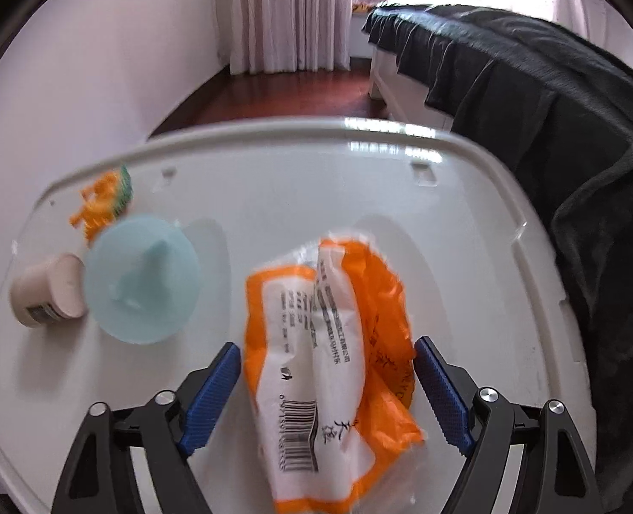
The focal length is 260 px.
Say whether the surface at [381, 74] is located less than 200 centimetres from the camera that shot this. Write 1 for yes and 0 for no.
1

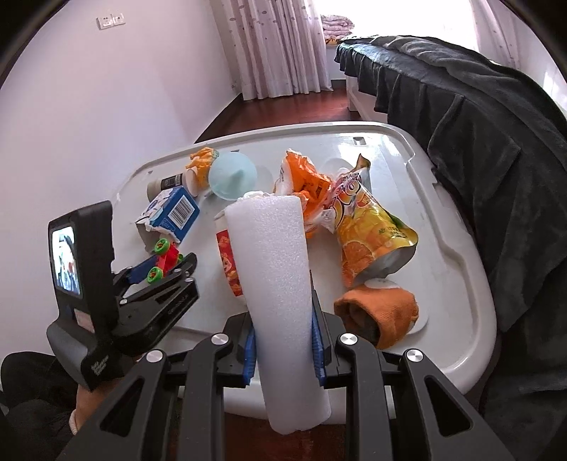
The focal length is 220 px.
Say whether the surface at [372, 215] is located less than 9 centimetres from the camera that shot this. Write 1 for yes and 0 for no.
0

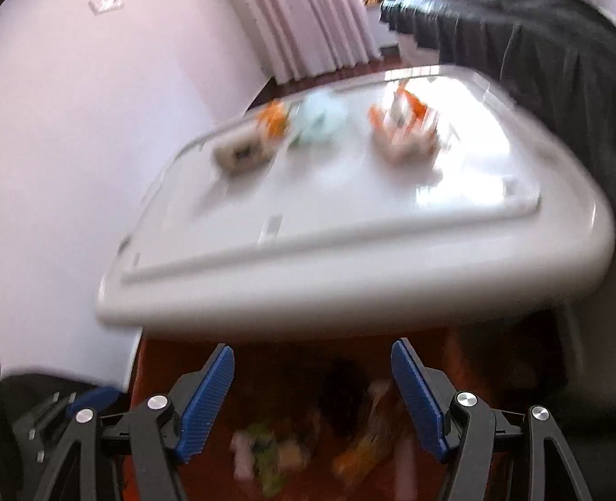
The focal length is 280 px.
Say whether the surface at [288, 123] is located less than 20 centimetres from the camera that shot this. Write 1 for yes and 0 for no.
0

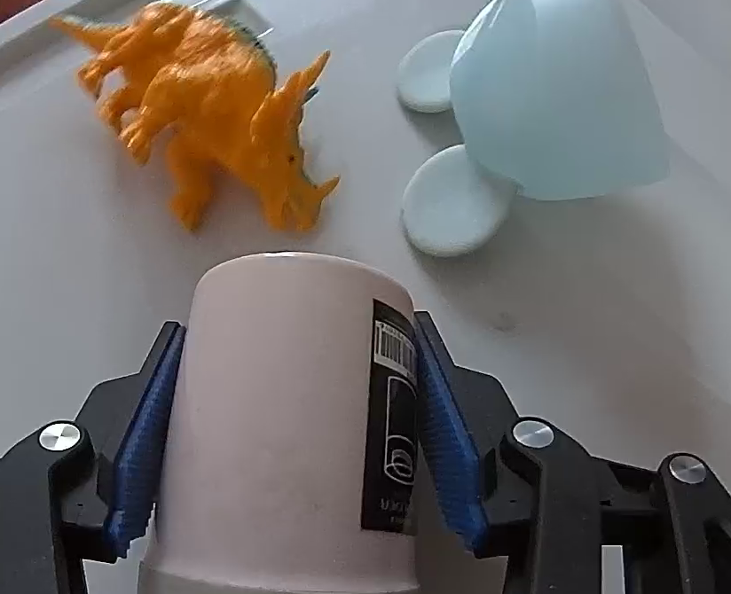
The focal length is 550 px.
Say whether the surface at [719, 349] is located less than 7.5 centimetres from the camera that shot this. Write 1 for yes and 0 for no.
0

